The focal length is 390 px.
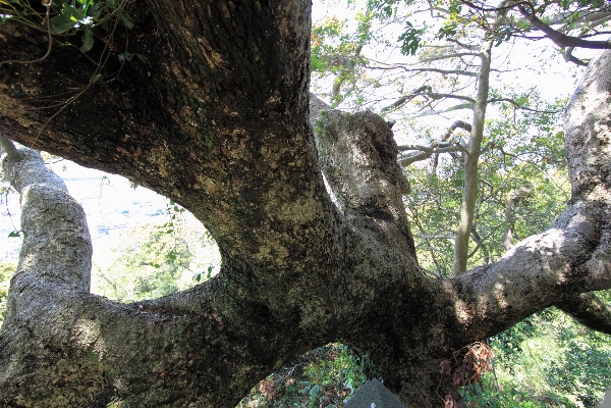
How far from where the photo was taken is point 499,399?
154 inches

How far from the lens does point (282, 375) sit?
193 inches

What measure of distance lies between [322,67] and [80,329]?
4483 mm

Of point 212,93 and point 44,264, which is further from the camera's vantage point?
point 44,264

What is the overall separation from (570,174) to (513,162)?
4377 mm

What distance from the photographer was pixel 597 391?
6926mm

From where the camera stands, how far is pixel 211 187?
4.86 feet

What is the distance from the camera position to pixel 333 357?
15.7 feet

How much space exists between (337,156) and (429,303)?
4.55ft

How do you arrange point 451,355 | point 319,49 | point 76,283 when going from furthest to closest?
point 319,49
point 451,355
point 76,283

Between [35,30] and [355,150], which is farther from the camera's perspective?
[355,150]

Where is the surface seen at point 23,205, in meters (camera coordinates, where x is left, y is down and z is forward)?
(1.92, 0.01, 2.65)

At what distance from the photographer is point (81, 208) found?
8.79 ft

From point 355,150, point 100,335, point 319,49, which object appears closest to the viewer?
point 100,335

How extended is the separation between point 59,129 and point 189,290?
42.2 inches

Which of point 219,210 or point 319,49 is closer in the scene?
point 219,210

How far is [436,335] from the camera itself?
2.63m

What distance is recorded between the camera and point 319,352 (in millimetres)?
5012

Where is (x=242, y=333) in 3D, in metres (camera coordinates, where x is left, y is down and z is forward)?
(0.30, 0.63, 1.89)

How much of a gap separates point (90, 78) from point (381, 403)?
1.56 metres

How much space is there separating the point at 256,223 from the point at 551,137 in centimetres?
626

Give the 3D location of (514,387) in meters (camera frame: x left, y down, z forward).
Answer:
(-3.47, 3.03, 6.42)

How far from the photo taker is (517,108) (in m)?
6.36
